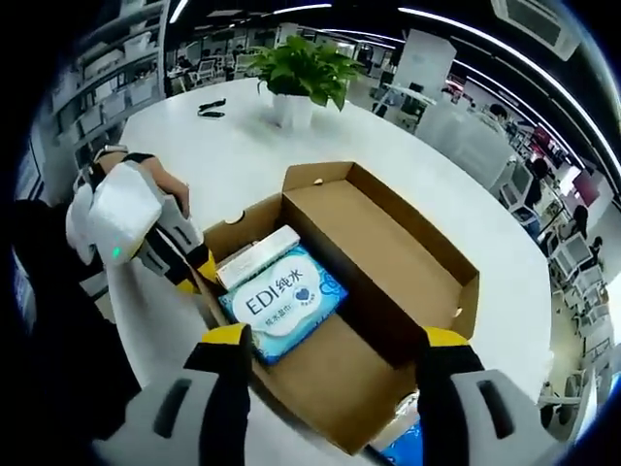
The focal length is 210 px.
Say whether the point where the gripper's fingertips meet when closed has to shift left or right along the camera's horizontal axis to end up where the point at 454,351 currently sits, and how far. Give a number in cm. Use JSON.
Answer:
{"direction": "right", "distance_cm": 4.9}

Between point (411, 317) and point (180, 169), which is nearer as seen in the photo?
point (411, 317)

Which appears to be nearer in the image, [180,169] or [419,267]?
[419,267]

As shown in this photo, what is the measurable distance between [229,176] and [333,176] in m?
0.248

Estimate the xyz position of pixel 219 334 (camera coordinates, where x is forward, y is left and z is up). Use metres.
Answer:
(0.079, 0.050, -0.046)

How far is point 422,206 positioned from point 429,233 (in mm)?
203

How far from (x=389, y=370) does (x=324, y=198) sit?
0.271m

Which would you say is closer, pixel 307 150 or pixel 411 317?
pixel 411 317

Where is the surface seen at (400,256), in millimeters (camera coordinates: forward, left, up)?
(271, -105, -27)

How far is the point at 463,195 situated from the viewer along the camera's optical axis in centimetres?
57.7

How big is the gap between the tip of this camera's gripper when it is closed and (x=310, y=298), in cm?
10.0

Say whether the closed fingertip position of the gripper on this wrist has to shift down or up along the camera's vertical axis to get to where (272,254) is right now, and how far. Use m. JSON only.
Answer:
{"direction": "up", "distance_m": 0.034}

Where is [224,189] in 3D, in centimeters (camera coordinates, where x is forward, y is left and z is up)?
(39.1, 21.4, 10.1)

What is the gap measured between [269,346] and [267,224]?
0.558 feet

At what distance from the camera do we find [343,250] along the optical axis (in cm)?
23.7

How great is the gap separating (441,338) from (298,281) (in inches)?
6.88

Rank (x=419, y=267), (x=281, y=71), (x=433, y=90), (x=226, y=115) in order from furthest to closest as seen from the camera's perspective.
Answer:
(x=433, y=90) > (x=226, y=115) > (x=281, y=71) > (x=419, y=267)

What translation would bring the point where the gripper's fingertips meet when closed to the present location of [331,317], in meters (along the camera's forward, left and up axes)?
(0.145, 0.002, -0.059)

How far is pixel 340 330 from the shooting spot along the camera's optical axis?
0.264 metres

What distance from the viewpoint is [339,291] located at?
0.245m

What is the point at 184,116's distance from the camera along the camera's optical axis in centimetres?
63.5

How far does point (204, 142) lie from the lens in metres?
0.503

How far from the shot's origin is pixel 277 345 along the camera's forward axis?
193mm

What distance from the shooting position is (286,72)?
1.342 ft

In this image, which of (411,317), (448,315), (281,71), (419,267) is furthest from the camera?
(281,71)

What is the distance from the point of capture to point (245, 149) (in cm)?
50.0

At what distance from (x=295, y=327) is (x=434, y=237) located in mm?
251
